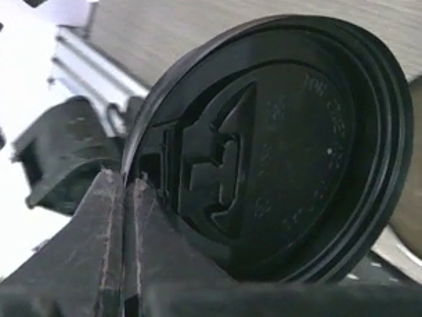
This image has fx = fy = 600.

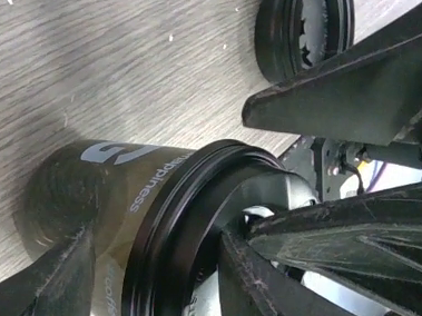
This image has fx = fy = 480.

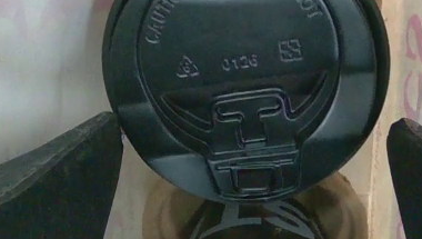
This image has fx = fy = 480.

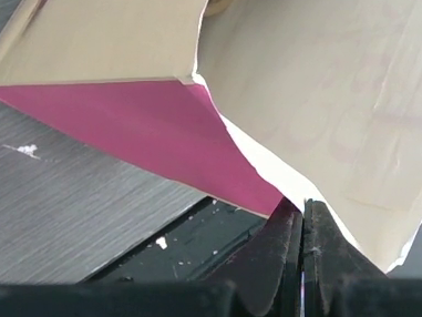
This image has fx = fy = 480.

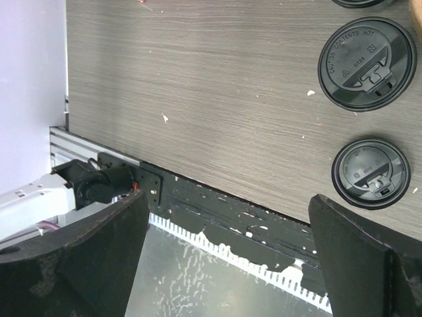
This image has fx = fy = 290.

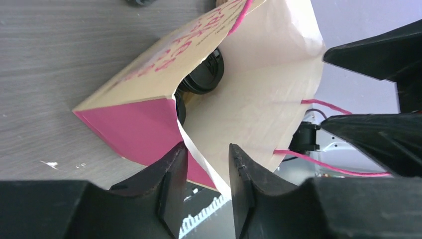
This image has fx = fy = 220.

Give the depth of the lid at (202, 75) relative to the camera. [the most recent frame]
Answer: 33 centimetres.
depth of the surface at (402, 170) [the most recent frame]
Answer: 16 centimetres.
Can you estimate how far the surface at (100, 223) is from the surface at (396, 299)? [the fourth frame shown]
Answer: 36 centimetres.
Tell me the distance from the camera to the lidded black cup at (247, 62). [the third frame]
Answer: 13 centimetres.
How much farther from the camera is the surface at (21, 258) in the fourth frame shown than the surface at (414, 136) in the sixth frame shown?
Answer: 23 centimetres.
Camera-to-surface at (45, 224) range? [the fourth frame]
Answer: 37 centimetres.
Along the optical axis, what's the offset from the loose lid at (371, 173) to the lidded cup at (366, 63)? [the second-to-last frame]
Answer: -9 centimetres.
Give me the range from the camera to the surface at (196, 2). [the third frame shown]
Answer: 13 centimetres.
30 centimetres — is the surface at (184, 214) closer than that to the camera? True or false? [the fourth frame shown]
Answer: False.
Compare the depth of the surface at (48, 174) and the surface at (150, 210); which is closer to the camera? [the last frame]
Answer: The surface at (150, 210).
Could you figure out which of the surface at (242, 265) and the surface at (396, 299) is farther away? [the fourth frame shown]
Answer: The surface at (242, 265).
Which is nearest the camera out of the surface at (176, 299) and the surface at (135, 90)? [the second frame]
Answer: The surface at (176, 299).
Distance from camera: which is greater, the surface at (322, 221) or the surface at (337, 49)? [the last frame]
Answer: The surface at (337, 49).
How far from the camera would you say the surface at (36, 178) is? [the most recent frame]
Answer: 29 centimetres.
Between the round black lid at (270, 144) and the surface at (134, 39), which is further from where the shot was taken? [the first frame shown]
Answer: The surface at (134, 39).
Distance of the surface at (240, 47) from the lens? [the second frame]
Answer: 31 centimetres.
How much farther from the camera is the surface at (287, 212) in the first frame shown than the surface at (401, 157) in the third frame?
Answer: 5 centimetres.
